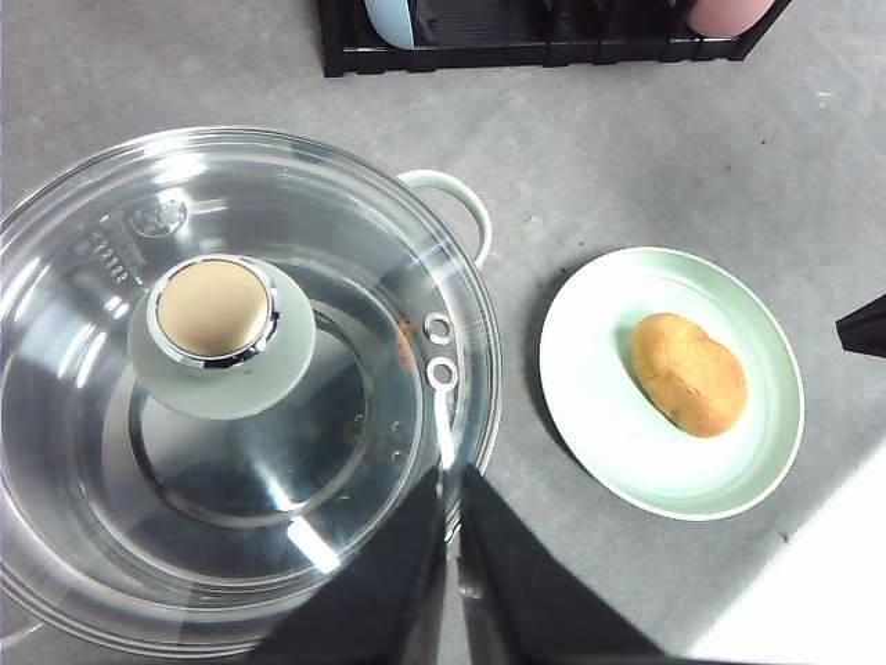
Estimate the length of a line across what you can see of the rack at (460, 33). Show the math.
Actual size ≈ 39.8 cm
Edge pixels: (323, 38), (759, 38)
Size in the image = 759 - 323 = 436 px
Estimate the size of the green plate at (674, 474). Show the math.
Actual size ≈ 20.4 cm
Edge pixels: (568, 279), (776, 487)
Size in the image = √((776 - 568)² + (487 - 279)²) = 294 px
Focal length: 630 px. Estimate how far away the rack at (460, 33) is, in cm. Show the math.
Depth = focal length × actual size / size in the image = 630 × 39.8 / 436 = 57.5 cm
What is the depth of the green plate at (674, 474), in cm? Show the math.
Depth = focal length × actual size / size in the image = 630 × 20.4 / 294 = 43.7 cm
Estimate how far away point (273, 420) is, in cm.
37.3
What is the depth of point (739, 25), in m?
0.53
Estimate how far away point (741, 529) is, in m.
0.45
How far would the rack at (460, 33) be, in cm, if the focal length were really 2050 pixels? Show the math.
Depth = focal length × actual size / size in the image = 2050 × 39.8 / 436 = 187.1 cm
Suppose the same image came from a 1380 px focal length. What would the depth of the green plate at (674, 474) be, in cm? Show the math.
Depth = focal length × actual size / size in the image = 1380 × 20.4 / 294 = 95.8 cm
